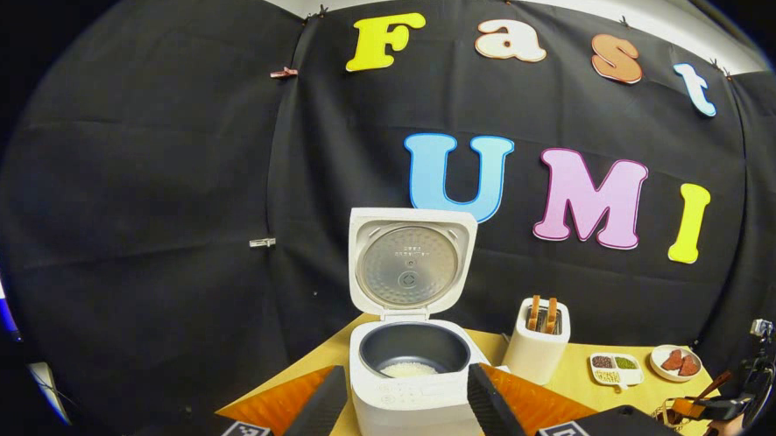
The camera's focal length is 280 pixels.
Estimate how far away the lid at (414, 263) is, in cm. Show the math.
Physical span ≈ 24.7 cm
Edge pixels: (348, 260), (469, 266)
Span in pixels = √((469 - 348)² + (266 - 260)²) = 121 px
Distance = focal length · physical span / span in pixels = 280 · 24.7 / 121 = 57.2 cm
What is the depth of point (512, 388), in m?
0.108
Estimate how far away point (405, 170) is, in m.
0.857
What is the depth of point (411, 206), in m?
0.877
